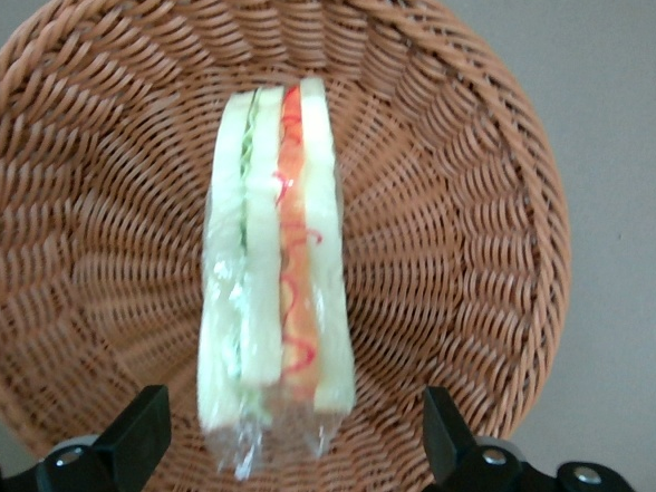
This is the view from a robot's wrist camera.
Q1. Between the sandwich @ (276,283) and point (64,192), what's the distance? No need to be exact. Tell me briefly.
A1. About 15 cm apart.

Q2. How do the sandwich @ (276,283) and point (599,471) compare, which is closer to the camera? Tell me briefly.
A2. Looks like point (599,471).

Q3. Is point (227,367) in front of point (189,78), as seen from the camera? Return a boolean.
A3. true

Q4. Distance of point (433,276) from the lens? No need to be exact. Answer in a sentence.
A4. That's 25 cm.

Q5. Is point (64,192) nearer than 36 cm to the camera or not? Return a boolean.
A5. true

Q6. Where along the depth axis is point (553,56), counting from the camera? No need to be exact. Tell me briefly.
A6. About 24 cm from the camera.

